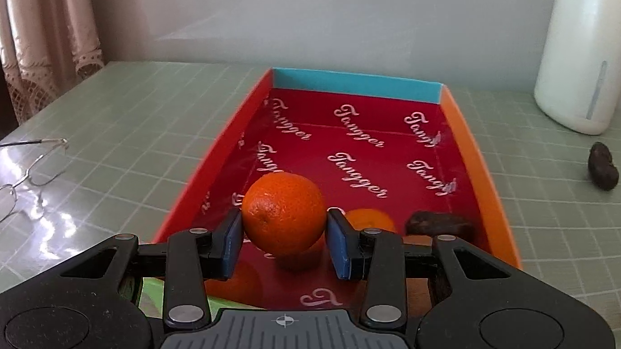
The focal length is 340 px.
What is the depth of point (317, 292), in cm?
17.7
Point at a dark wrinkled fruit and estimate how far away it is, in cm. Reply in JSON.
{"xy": [429, 223], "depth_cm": 18.0}
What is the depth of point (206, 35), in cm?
53.3
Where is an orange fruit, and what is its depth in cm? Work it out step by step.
Pixel: (284, 207)
Edges: (242, 219), (325, 207)
Apparent size = √((325 − 242)² + (219 − 207)²) = 84 px
Real size ≈ 3.3 cm
Depth = focal length × real size / apparent size = 340 × 3.3 / 84 = 13.4 cm
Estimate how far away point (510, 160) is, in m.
0.280
